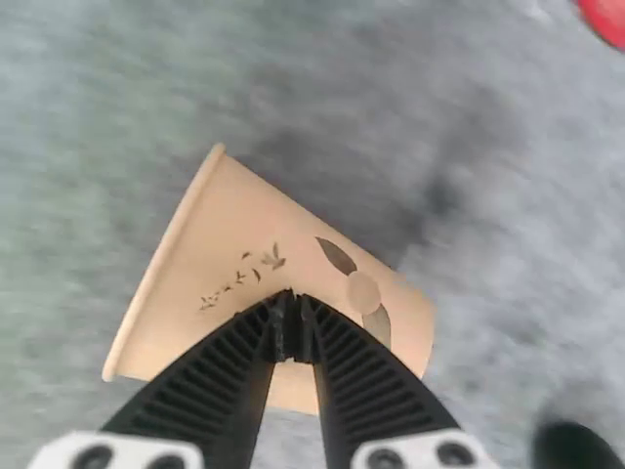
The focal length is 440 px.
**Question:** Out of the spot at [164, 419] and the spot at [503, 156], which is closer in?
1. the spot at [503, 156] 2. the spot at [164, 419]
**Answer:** 2

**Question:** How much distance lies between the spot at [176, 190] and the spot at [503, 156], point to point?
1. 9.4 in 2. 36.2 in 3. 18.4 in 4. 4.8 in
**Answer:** 4

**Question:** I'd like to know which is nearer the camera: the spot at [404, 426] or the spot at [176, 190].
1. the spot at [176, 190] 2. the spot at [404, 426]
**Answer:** 2

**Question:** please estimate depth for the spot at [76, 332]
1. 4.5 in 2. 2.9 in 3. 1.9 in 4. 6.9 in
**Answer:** 4

